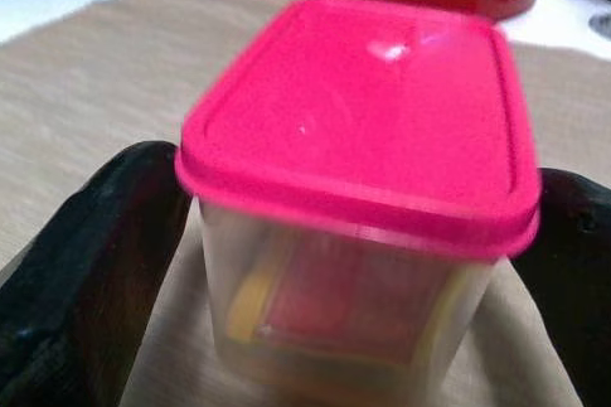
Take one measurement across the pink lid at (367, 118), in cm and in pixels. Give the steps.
Real span ≈ 5.8 cm
Opposite edges: (211, 88), (533, 150)
Apparent span = √((533 − 211)² + (150 − 88)²) = 328 px
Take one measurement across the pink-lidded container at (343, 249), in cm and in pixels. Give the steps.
Real span ≈ 10.1 cm
Opposite edges: (310, 396), (399, 5)
Apparent span = √((399 − 310)² + (396 − 5)²) = 401 px
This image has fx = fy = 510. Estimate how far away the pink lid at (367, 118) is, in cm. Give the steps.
Distance from the camera = focal length × real span / apparent span = 510 × 5.8 / 328 = 9.0 cm
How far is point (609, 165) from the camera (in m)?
0.211
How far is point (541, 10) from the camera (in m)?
0.386
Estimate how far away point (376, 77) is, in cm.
10.9
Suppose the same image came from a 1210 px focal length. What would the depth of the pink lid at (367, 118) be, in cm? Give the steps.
Distance from the camera = focal length × real span / apparent span = 1210 × 5.8 / 328 = 21.4 cm
